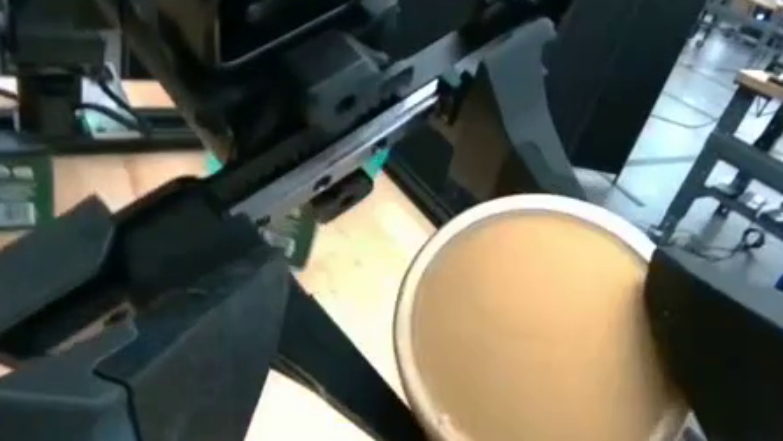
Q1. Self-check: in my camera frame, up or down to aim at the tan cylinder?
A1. down

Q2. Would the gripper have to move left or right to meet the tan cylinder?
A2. right

